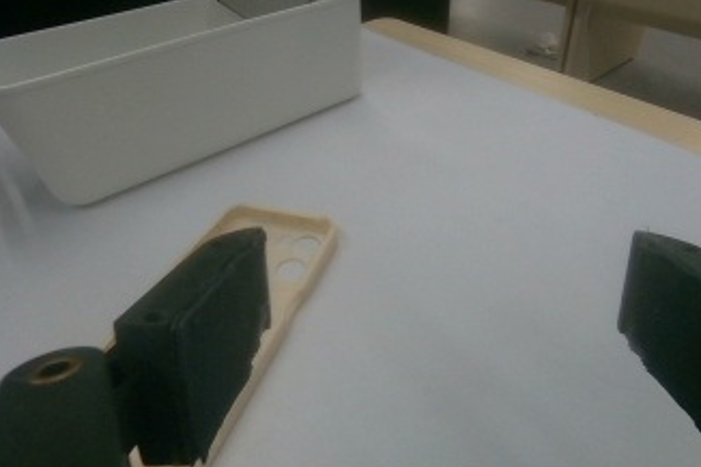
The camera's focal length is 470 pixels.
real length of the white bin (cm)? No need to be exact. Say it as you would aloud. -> twenty-five centimetres
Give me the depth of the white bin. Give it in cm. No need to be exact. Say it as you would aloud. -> thirty centimetres
